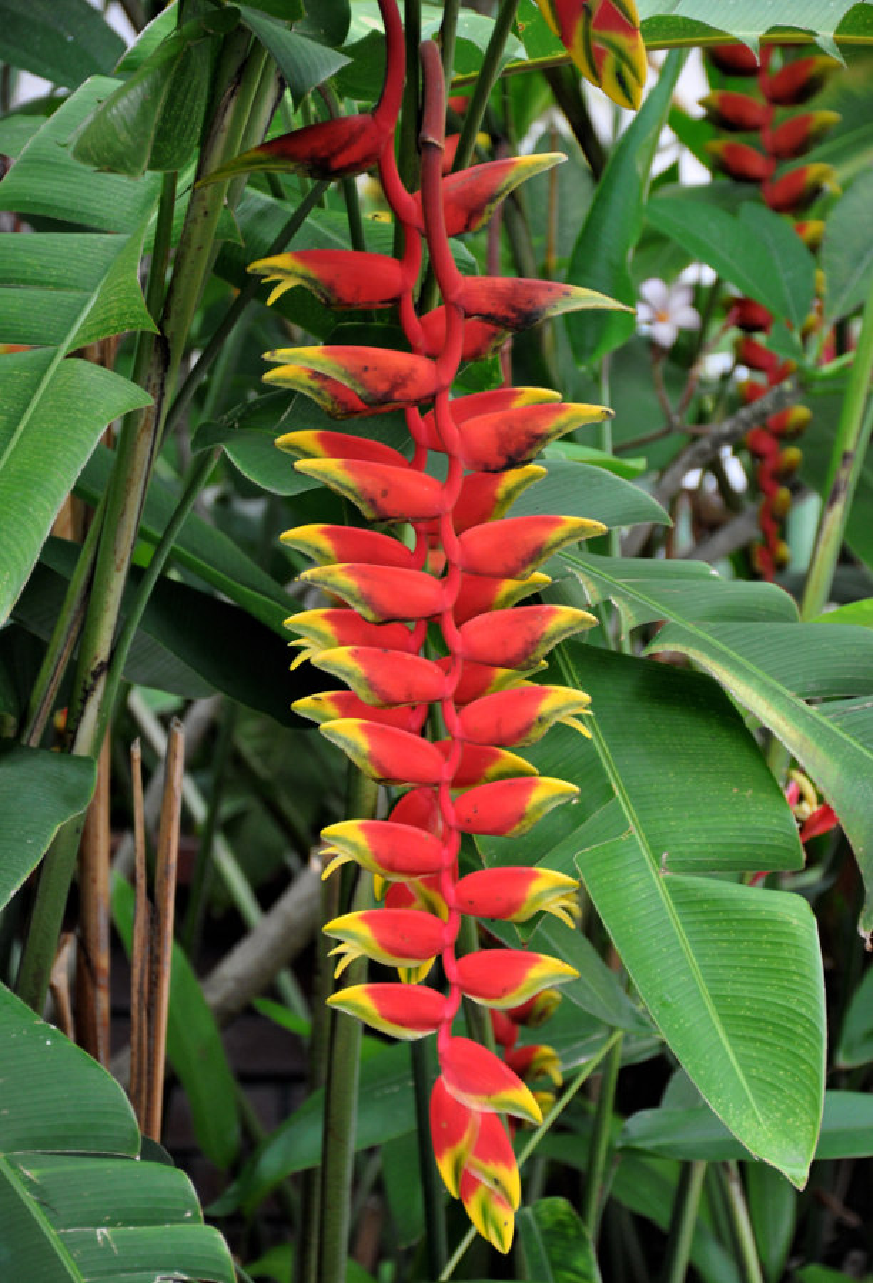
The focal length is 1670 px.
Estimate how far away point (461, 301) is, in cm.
78.2
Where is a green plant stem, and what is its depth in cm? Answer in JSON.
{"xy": [131, 503], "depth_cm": 95.3}
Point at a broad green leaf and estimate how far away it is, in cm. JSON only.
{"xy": [723, 991], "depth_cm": 84.2}
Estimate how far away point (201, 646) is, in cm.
114.2
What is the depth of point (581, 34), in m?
0.79
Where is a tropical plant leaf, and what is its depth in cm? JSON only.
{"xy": [618, 223], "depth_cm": 119.4}
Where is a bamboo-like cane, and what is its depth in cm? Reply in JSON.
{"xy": [163, 933], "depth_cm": 113.0}
